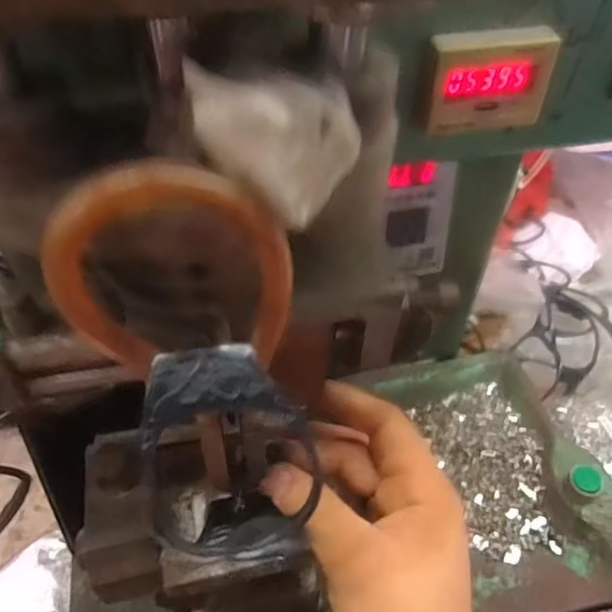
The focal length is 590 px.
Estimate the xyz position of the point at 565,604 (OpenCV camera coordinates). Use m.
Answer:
(0.167, 0.192, 0.380)

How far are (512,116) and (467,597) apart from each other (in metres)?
0.201

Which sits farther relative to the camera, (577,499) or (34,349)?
(577,499)

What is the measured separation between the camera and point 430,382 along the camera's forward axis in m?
0.491

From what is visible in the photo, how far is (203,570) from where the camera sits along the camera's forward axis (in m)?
0.271

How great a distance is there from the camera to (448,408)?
1.561 ft

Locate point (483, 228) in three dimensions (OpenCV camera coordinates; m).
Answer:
(0.121, -0.053, 0.396)

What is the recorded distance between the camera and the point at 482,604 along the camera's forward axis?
1.247 feet

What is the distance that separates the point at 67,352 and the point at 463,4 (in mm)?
188

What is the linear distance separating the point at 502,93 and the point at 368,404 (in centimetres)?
15.0

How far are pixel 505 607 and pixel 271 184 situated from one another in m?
0.355

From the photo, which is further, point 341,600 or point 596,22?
point 341,600

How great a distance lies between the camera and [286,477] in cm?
27.3

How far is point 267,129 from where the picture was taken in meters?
0.131

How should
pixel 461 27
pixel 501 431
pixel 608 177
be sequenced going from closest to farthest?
pixel 461 27
pixel 501 431
pixel 608 177

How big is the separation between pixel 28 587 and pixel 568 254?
64.4 cm

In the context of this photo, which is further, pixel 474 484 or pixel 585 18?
pixel 474 484

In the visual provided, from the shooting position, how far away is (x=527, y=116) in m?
0.231

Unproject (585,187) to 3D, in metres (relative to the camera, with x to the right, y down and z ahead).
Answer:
(0.381, -0.161, 0.785)

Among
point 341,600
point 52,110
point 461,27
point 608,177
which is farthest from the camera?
point 608,177

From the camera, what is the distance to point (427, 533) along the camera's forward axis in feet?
0.827

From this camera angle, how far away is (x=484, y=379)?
0.500 m

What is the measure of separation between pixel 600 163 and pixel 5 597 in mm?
792
